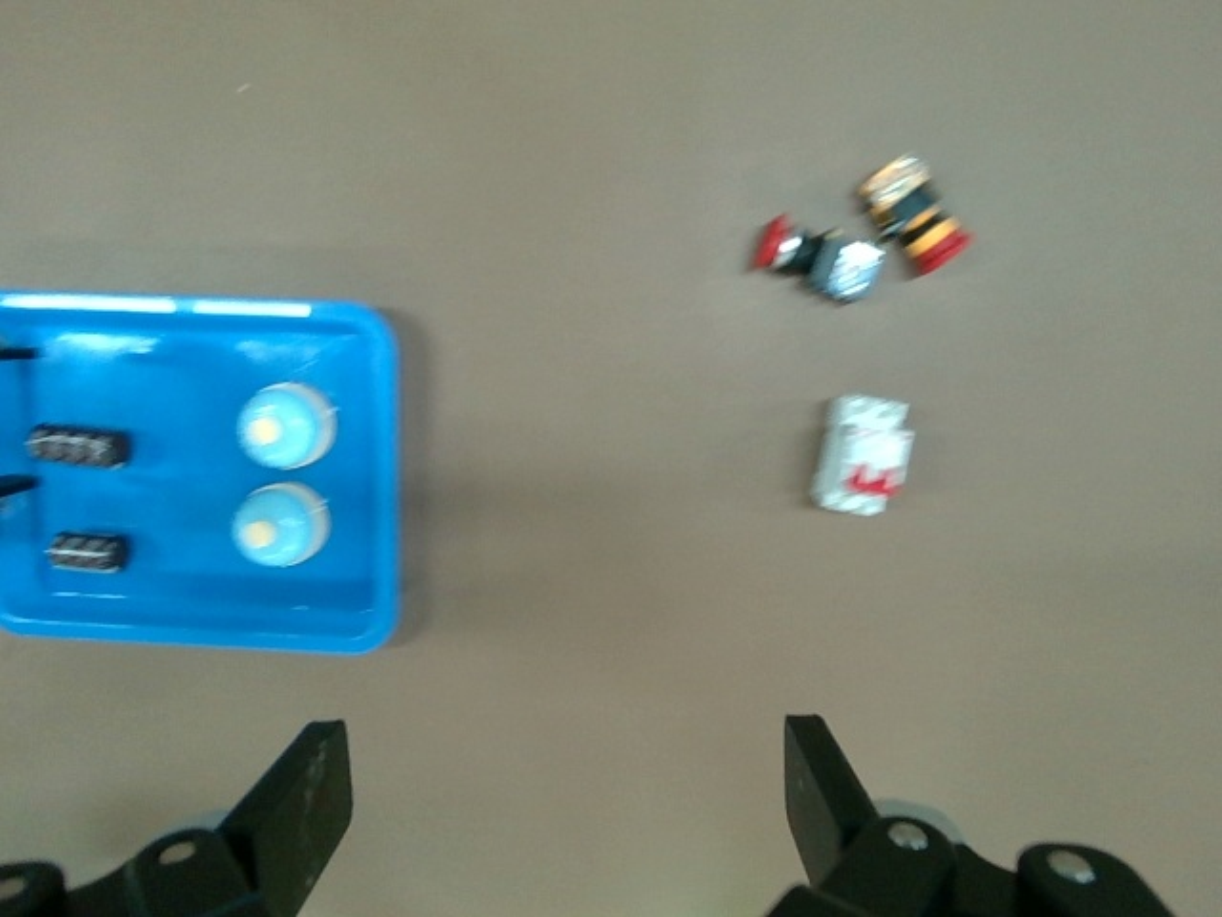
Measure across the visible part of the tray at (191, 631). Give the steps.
Real size ≈ 26.2 cm
Edges: (194, 644), (204, 298)
Apparent size = √((204 - 194)² + (644 - 298)²) = 346 px
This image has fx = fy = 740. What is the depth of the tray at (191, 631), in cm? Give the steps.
Distance from the camera = focal length · real size / apparent size = 740 · 26.2 / 346 = 56.0 cm
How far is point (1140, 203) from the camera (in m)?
0.511
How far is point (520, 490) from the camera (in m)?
0.566
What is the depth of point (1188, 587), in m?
0.548
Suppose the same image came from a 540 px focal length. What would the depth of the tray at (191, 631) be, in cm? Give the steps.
Distance from the camera = focal length · real size / apparent size = 540 · 26.2 / 346 = 40.9 cm
